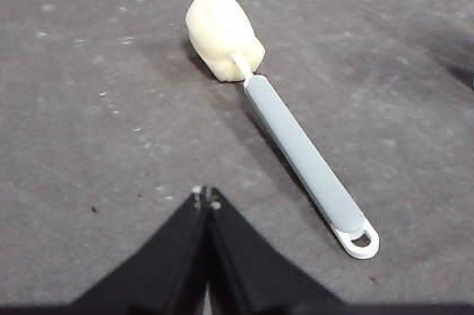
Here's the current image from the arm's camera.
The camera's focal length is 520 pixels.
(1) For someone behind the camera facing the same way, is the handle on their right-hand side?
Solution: Yes
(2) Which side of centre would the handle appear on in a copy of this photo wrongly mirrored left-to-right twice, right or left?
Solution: Right
